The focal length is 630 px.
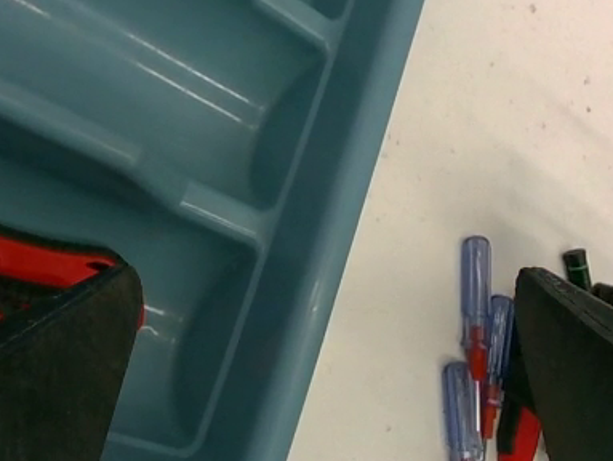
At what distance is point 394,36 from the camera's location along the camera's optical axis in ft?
1.05

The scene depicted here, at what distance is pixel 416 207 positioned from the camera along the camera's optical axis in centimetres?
43.7

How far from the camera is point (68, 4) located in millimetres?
316

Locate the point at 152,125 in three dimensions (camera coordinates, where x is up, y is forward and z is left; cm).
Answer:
(5.6, 33.8, 8.2)

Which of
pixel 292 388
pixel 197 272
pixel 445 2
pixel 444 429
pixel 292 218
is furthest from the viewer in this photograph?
pixel 445 2

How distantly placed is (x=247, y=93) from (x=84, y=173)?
0.398ft

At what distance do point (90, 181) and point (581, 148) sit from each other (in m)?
0.43

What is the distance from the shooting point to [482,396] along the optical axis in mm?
440

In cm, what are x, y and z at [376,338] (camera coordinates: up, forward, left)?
(-7.1, 41.2, -4.7)

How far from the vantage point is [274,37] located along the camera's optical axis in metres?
0.34

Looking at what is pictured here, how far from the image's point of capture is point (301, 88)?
35.1 cm

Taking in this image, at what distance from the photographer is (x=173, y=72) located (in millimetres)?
343

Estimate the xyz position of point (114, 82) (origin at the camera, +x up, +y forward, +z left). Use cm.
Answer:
(7.7, 32.9, 9.9)

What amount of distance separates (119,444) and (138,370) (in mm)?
58

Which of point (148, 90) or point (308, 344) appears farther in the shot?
point (148, 90)

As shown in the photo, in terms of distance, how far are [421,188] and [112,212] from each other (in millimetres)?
224

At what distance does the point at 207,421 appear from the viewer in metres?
0.29

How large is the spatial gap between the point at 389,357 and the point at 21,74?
0.27m

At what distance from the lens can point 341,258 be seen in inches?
11.55

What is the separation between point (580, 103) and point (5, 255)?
478 millimetres

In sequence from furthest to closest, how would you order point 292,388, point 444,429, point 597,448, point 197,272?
point 444,429, point 197,272, point 292,388, point 597,448

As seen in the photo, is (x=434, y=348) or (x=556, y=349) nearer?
(x=556, y=349)

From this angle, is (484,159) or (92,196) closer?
(92,196)
